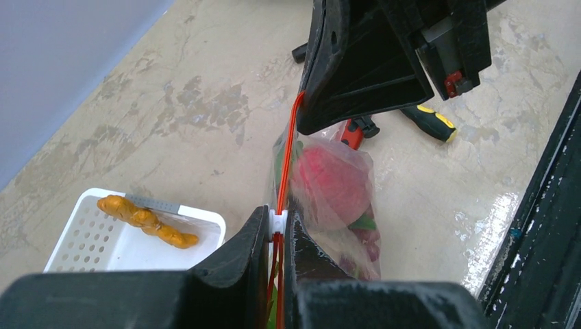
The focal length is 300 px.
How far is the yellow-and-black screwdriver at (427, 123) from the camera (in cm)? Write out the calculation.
Actual span ~ 2.8 cm
Endpoints: (423, 130), (435, 112)
Span in pixels = sqrt((435 - 423)**2 + (130 - 112)**2) = 22 px
Depth = focal length * actual span / span in pixels = 300 * 2.8 / 22 = 38.2 cm
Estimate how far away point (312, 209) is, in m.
0.217
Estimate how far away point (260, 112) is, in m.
0.472
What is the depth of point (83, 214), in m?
0.378
